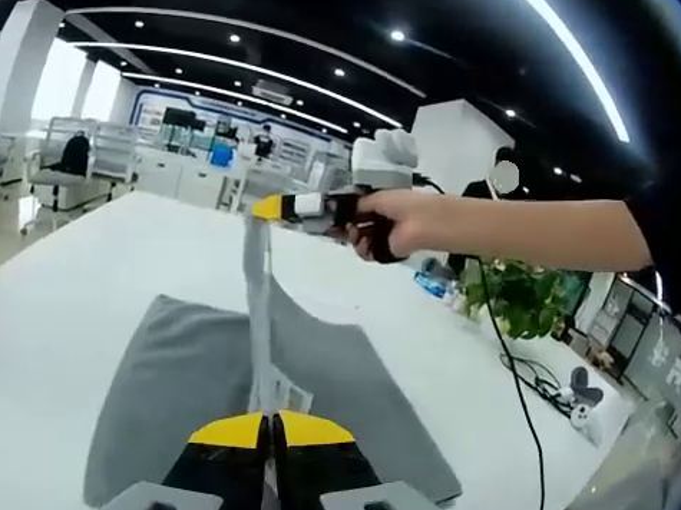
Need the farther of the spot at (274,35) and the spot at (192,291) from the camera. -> spot at (274,35)
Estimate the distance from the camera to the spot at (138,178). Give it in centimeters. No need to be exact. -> 226
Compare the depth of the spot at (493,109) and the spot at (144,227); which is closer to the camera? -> spot at (144,227)
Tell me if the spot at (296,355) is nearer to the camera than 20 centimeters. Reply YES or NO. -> NO
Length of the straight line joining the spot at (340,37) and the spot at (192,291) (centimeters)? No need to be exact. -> 392
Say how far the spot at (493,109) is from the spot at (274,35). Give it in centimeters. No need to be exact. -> 317
